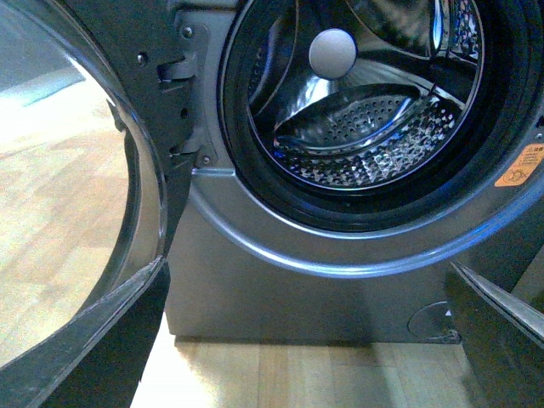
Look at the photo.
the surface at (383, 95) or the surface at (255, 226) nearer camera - the surface at (255, 226)
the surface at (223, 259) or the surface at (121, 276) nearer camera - the surface at (121, 276)
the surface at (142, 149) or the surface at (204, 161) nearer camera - the surface at (142, 149)
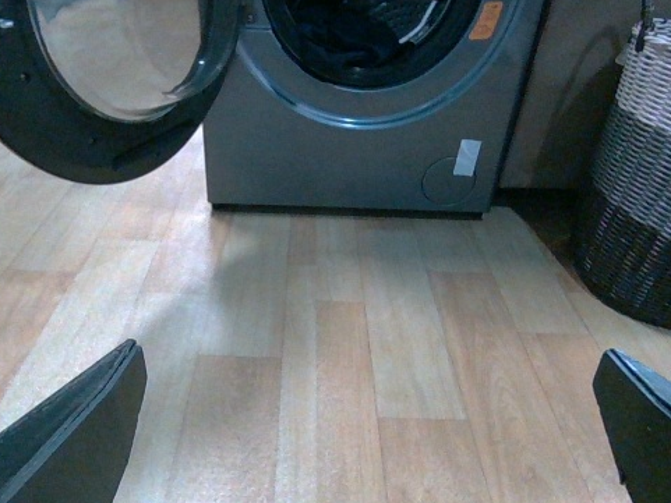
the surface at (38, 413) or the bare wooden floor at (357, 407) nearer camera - the surface at (38, 413)
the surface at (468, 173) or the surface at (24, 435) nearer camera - the surface at (24, 435)
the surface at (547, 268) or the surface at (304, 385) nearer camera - the surface at (304, 385)
